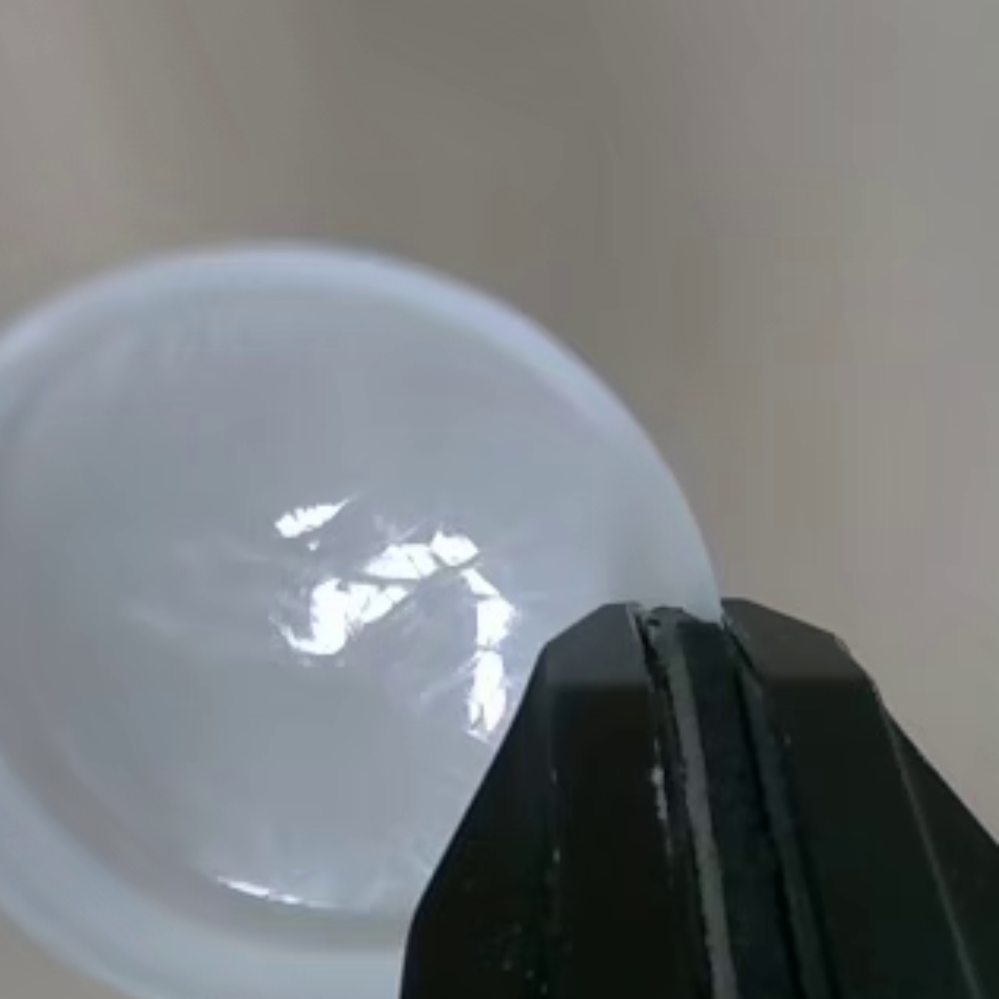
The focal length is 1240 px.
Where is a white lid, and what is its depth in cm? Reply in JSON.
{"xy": [238, 539], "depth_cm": 11.2}
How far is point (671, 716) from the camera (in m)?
0.072
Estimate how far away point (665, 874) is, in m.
0.062
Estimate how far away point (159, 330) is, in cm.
10.8
